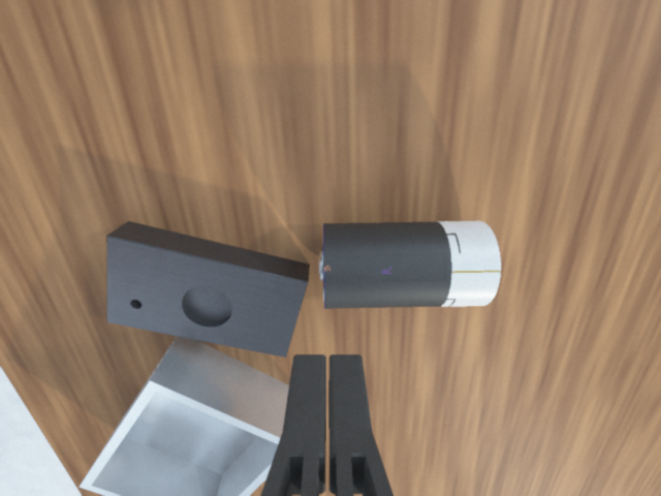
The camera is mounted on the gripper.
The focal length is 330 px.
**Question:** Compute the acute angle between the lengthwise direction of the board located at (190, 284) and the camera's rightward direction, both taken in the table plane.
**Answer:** Approximately 16 degrees.

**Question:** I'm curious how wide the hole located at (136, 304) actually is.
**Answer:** Approximately 0.5 cm.

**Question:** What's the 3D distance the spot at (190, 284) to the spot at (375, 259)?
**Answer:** Approximately 7.5 cm.

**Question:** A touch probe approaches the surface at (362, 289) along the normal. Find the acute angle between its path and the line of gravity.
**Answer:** Approximately 3 degrees.

